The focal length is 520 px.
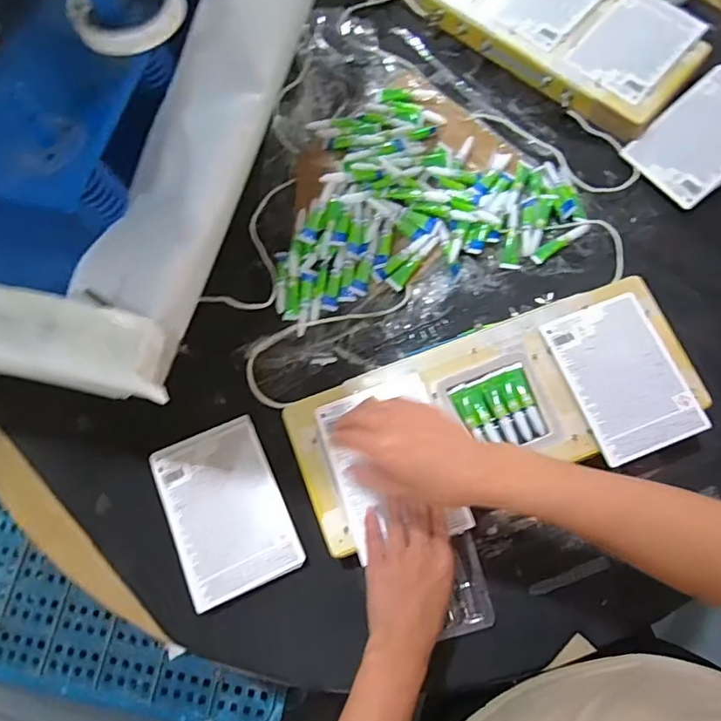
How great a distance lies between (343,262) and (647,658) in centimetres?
52.3

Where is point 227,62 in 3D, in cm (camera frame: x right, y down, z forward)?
(-12.6, -28.4, 54.5)

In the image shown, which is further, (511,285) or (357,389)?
(511,285)

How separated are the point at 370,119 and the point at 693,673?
716 mm

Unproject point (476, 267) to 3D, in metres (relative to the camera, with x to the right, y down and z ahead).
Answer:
(0.144, -0.111, 0.637)

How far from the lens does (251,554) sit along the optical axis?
0.530 metres

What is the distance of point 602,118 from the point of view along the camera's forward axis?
26.74 inches

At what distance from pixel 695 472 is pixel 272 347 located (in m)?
0.492

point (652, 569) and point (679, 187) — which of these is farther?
point (679, 187)

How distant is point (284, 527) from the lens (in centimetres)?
53.8

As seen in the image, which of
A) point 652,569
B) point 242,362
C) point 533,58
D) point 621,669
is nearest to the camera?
point 652,569

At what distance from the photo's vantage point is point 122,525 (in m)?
0.561

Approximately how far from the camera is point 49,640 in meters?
0.844

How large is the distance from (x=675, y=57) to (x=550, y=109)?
160 mm

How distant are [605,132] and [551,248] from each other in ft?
0.632

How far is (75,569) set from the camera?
22.24 inches

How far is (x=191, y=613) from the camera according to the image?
1.706 ft

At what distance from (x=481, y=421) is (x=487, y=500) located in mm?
180

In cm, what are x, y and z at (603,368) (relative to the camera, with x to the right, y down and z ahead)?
(25.9, 1.0, 53.0)

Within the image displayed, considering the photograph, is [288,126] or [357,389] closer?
[357,389]

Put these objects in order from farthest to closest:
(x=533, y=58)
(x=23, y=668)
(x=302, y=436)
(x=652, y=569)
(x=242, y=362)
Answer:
(x=23, y=668)
(x=533, y=58)
(x=242, y=362)
(x=302, y=436)
(x=652, y=569)

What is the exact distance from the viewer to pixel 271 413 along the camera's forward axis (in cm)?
59.4

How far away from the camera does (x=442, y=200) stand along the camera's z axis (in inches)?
25.19
